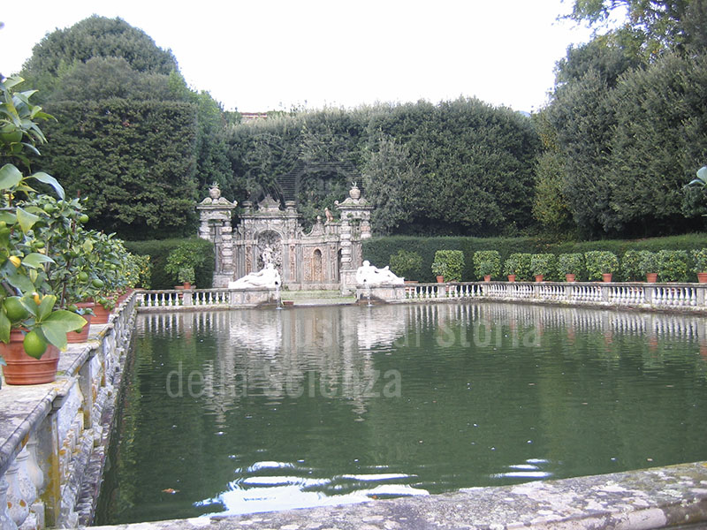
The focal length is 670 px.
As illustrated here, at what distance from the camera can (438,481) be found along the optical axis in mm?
4703

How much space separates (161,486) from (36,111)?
3.07 metres

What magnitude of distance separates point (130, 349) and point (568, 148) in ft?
62.7

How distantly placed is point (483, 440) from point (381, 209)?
2449 cm

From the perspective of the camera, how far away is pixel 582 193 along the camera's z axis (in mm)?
25062

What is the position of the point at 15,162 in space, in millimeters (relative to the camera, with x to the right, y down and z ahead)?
(-8900, -2711, 17766)

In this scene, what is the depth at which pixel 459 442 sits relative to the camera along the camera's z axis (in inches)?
222

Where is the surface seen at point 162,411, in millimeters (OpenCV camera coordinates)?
(-1988, 1520, 7012)

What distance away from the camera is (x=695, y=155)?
19.8m

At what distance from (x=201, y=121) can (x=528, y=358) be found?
2474cm

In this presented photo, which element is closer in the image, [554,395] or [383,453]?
[383,453]

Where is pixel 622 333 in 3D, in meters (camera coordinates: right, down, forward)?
(5.15, 1.31, 12.91)

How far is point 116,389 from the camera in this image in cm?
775

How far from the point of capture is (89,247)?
6.57 metres

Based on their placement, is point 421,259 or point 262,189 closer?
point 421,259

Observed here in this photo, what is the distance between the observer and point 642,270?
20.5 m

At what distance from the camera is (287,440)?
19.1 ft

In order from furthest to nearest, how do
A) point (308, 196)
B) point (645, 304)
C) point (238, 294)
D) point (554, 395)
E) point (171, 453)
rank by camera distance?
point (308, 196) > point (238, 294) > point (645, 304) > point (554, 395) > point (171, 453)

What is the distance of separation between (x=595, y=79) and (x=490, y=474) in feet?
76.7

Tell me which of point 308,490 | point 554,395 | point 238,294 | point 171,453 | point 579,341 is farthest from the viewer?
point 238,294

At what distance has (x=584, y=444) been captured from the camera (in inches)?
214

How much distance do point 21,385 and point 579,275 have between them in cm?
2265
